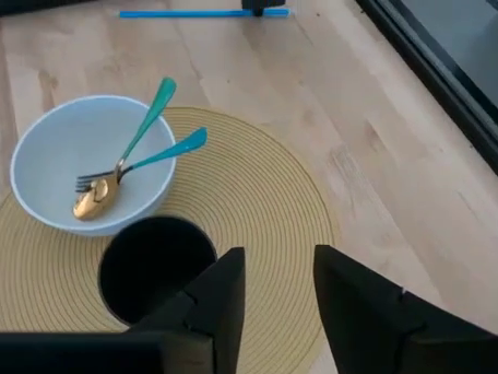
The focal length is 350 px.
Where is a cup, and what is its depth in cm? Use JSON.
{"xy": [161, 252], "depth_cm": 26.2}
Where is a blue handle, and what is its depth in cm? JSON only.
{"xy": [192, 142], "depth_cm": 31.7}
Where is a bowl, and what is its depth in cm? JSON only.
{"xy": [73, 142], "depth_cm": 36.9}
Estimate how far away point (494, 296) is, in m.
0.362
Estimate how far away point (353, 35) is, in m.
0.537
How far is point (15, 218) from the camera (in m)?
0.368
